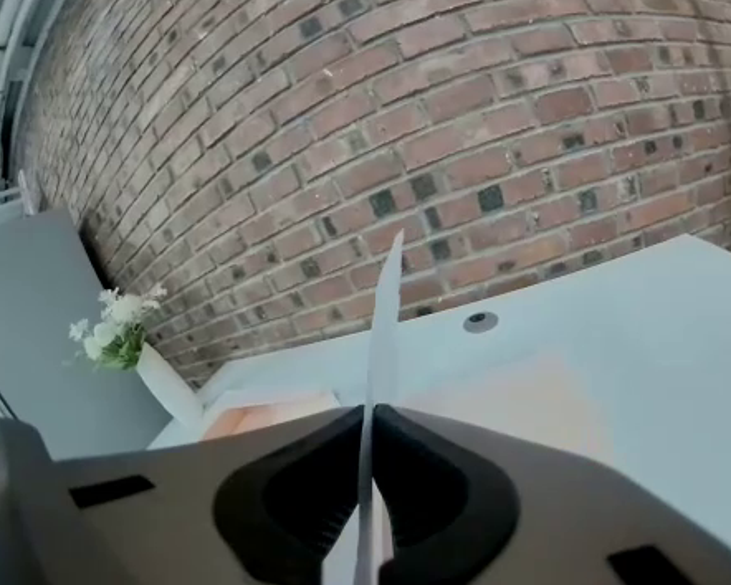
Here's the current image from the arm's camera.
Question: Distance from camera: which is greater, the point at (186, 370) or the point at (177, 220)?
Answer: The point at (186, 370).

Question: Distance from camera: which is greater, the point at (571, 377) or the point at (579, 123)?
Answer: The point at (579, 123).

Question: camera to the point at (439, 344) distance pls
Answer: 394 mm.

Question: Report the depth value at the point at (430, 326).
Answer: 451 mm.

Question: Tell me how far into the scene the point at (389, 103) sits, measured from the camera.
Answer: 351 mm.

Question: How far apart are the point at (579, 123) and the point at (430, 326) in real space, point to point?
Answer: 454 mm.

